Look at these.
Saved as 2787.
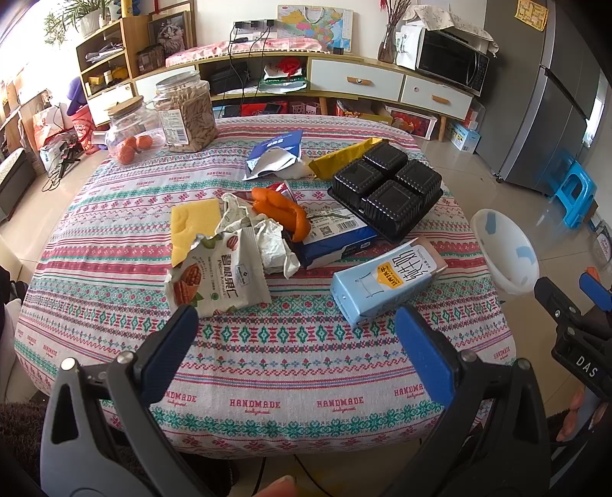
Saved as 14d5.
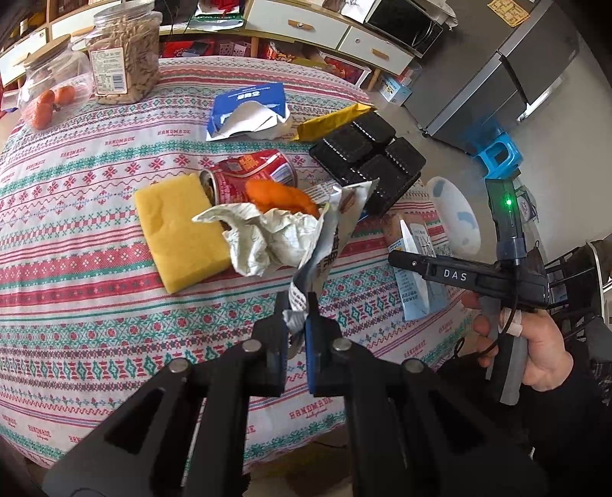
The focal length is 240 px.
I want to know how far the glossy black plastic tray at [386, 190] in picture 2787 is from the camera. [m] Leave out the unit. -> 0.234
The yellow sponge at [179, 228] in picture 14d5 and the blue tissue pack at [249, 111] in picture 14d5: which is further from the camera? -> blue tissue pack
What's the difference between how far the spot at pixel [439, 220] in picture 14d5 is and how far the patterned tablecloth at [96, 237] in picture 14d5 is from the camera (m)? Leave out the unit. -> 0.201
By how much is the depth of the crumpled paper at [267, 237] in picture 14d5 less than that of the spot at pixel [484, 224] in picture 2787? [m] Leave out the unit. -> 0.191
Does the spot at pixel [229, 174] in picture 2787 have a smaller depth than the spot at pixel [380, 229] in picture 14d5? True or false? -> false
